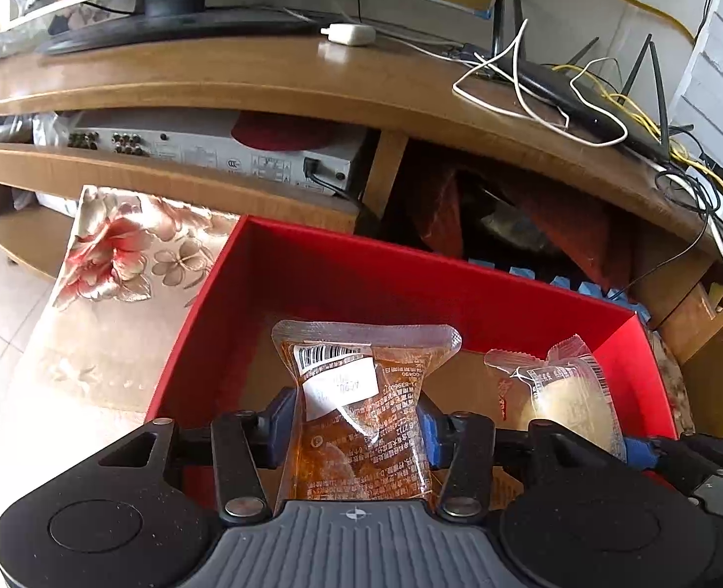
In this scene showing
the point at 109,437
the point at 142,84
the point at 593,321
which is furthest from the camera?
the point at 593,321

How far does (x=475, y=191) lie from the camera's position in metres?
0.338

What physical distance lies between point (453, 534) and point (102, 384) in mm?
211

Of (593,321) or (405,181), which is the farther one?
(405,181)

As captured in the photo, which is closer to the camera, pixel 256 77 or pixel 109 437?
pixel 109 437

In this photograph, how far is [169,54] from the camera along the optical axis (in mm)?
250

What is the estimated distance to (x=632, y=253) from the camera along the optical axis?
0.441 m

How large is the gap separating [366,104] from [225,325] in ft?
0.500

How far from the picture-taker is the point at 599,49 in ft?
1.393

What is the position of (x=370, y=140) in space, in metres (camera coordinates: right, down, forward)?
(0.008, -0.132, 0.298)

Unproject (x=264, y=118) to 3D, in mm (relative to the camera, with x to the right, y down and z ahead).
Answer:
(-84, -154, 290)

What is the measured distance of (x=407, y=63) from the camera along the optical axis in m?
0.316

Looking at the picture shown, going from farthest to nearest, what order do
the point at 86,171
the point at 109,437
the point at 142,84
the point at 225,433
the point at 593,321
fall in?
the point at 86,171
the point at 593,321
the point at 142,84
the point at 109,437
the point at 225,433

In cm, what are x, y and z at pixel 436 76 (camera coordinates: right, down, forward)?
(7.0, -20.3, 29.7)

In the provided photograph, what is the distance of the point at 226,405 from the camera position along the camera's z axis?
0.596 ft

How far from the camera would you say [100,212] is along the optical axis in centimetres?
26.2

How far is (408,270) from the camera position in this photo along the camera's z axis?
21.1 cm

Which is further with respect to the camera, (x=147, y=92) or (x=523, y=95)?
(x=523, y=95)

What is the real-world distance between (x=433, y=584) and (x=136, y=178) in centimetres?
32.1

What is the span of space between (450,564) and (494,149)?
23.3 centimetres

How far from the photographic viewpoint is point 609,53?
42.4 centimetres

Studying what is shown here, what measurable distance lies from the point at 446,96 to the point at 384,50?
15.3 cm

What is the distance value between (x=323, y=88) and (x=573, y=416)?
230 mm
